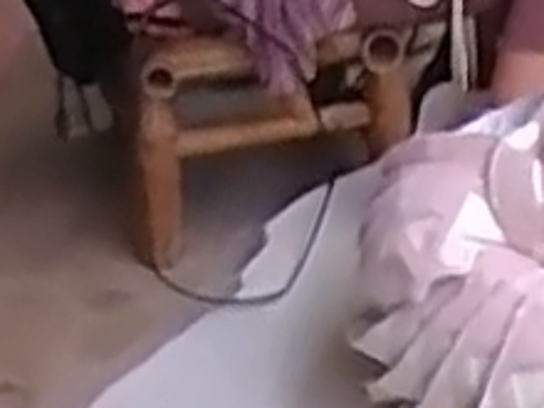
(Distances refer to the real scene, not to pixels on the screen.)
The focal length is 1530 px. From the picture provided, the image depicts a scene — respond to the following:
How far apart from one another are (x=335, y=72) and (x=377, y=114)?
6.2cm

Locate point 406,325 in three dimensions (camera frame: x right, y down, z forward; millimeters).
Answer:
(106, 96, 1210)

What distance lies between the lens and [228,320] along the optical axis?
1486 mm

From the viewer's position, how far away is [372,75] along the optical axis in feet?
5.210

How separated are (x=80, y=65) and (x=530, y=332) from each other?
2.157ft

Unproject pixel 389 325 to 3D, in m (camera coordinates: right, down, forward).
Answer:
(0.093, 0.097, 1.223)

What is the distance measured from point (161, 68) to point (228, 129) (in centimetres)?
10.3

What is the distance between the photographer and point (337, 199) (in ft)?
5.081

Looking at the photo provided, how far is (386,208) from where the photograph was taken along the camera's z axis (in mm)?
1237

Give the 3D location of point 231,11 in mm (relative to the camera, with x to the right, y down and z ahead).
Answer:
(-38, -184, 1480)

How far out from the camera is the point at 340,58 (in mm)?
1541

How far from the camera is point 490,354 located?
3.778 ft

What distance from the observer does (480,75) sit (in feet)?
5.416

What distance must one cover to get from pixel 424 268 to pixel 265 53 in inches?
15.12

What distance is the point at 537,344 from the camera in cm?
112.9

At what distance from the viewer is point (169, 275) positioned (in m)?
1.565
